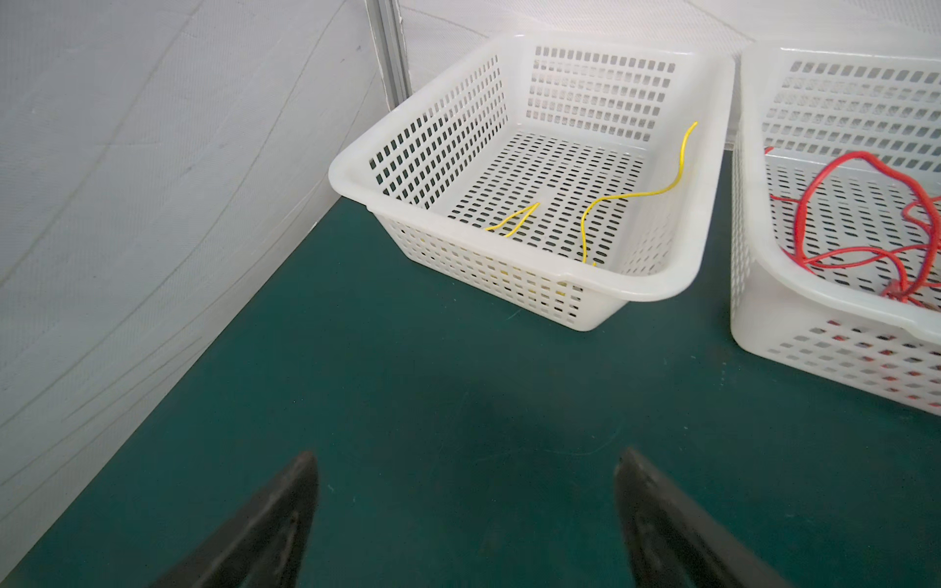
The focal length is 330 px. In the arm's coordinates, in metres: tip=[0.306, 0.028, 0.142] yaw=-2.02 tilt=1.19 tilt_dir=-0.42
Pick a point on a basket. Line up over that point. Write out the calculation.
Basket: pixel (557, 119)
Spot straight below the gripper: (477, 537)
Error right in the image ≈ 0.121 m
Error up in the image ≈ 0.417 m
Image right, in the arm's axes = (cos(yaw), sin(yaw)) = (cos(-2.02), sin(-2.02)) = (-0.434, -0.901)
Image up, in the arm's axes = (-sin(yaw), cos(yaw)) = (0.901, -0.434)
Move = error right × image right + error up × image up = 0.121 × (-0.434, -0.901) + 0.417 × (0.901, -0.434) = (0.323, -0.290) m
Target = tip + move = (0.306, 0.028) + (0.323, -0.290) = (0.629, -0.262) m
Distance to move = √(0.323² + (-0.290)²) = 0.434 m
Lined up already (within 0.02 m)? 0.434 ≥ 0.02, so no
